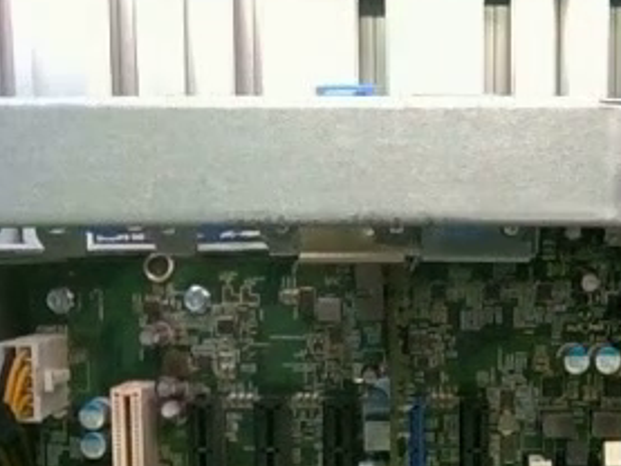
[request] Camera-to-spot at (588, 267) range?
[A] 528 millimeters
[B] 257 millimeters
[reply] B
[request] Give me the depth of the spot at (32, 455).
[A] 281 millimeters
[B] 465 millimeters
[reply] A
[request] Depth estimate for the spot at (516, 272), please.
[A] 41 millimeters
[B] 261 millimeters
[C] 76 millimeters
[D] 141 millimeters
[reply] B
